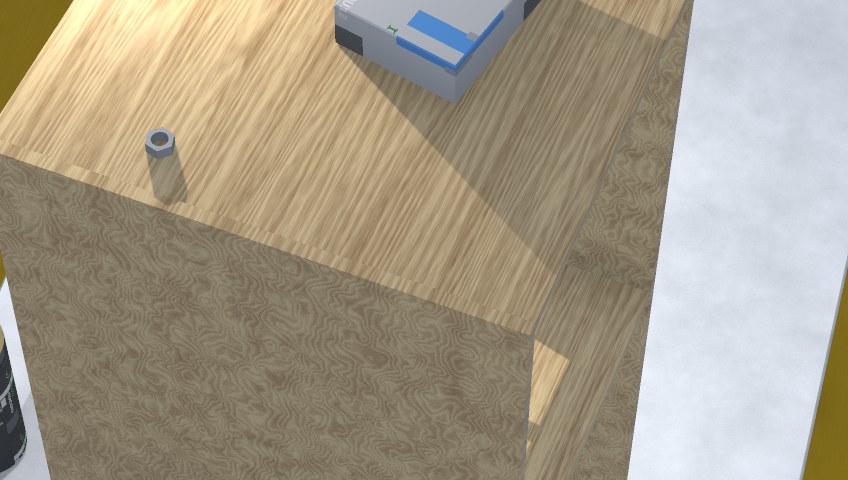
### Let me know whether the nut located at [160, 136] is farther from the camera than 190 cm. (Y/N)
N

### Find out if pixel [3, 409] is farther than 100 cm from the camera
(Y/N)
Y

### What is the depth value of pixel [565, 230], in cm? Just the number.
121

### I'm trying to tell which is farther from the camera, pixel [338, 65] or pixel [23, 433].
pixel [23, 433]

